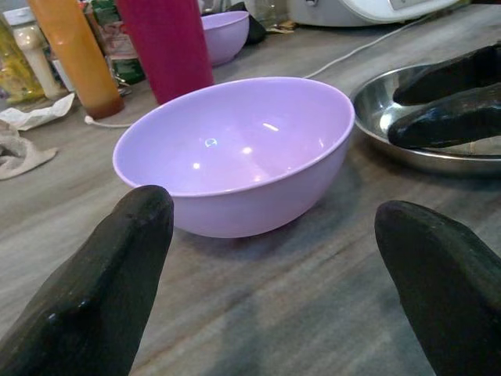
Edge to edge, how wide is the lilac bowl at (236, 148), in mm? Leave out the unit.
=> 113
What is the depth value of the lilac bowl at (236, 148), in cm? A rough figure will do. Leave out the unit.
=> 25
